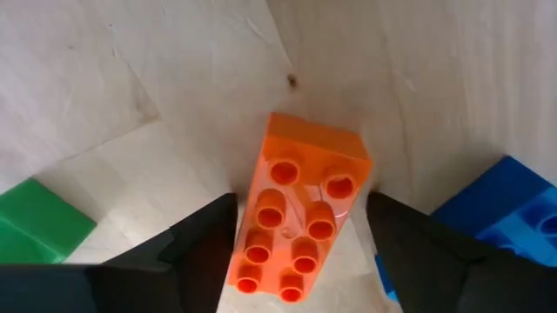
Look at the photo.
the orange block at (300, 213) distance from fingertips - 0.8 inches
